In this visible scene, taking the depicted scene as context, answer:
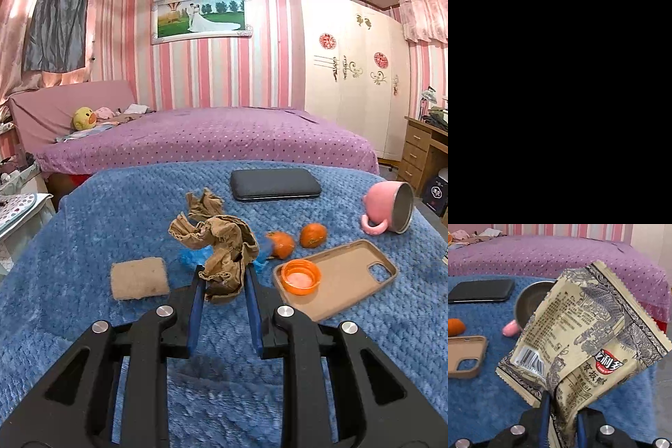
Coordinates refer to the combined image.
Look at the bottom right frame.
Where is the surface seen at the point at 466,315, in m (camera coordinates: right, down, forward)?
(-0.176, -0.041, 0.312)

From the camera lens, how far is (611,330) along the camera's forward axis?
0.10 metres

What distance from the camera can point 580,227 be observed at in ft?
8.06

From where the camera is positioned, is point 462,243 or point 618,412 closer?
point 618,412

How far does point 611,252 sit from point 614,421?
47.28 inches

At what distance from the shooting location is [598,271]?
10.7 centimetres

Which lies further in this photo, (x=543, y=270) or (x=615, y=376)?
(x=543, y=270)

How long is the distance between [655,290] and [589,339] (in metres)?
0.93

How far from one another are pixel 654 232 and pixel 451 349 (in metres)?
2.39

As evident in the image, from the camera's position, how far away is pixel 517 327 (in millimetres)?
244

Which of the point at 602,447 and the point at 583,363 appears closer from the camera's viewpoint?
the point at 602,447

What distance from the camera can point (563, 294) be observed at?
12.0 cm

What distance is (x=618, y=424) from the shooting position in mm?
152

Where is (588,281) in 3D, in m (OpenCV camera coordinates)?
(0.018, -0.034, 0.110)

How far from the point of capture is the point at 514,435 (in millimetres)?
68

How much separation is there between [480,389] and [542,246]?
4.019ft

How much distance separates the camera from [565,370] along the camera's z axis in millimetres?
104
